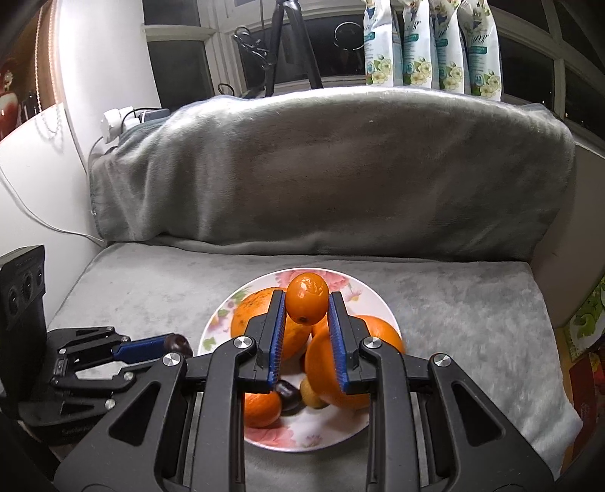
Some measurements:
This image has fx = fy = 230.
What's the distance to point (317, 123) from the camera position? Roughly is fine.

approx. 20 centimeters

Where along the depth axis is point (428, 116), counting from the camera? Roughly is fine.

approx. 17 centimeters

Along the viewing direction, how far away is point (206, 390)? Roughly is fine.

approx. 5 centimeters

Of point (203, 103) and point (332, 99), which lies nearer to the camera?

point (332, 99)

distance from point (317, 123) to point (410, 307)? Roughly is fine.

approx. 21 centimeters

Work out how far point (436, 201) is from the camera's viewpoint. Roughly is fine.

approx. 22 centimeters

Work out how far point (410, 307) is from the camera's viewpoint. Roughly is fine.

approx. 22 centimeters

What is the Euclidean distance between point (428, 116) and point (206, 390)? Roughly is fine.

approx. 24 centimeters

